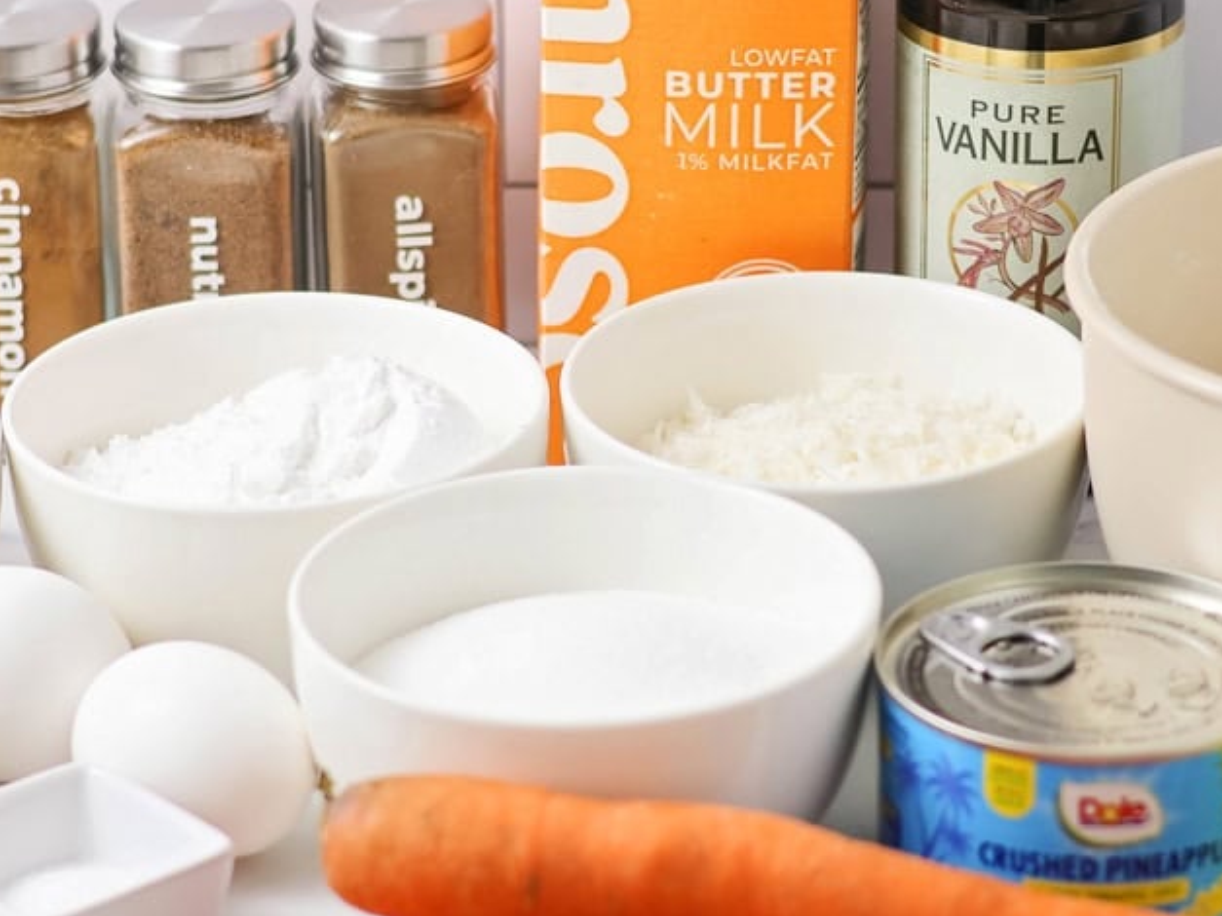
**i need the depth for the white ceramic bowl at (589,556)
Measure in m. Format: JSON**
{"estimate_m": 0.94}

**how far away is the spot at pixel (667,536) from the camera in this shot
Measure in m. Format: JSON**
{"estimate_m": 0.94}

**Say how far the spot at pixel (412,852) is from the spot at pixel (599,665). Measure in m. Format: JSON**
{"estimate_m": 0.07}

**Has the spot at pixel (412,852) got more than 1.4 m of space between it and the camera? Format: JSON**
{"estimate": false}

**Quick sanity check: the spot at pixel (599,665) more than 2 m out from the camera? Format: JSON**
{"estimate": false}

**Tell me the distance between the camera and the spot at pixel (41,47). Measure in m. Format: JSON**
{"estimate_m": 1.01}

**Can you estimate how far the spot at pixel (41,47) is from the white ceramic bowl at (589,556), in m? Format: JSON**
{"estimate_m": 0.19}

